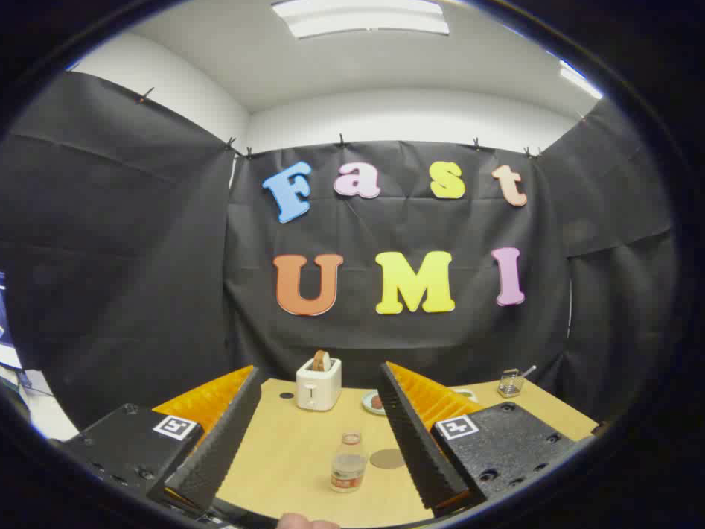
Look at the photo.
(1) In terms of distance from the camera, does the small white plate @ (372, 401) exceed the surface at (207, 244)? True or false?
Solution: False.
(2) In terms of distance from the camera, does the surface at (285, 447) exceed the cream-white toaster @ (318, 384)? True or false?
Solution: False.
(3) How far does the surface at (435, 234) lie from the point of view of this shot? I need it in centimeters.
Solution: 106 cm.
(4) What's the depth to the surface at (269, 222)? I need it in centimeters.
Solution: About 111 cm.
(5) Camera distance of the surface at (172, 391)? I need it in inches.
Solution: I'd say 25 in.
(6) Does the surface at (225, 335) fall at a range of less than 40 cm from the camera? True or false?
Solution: False.
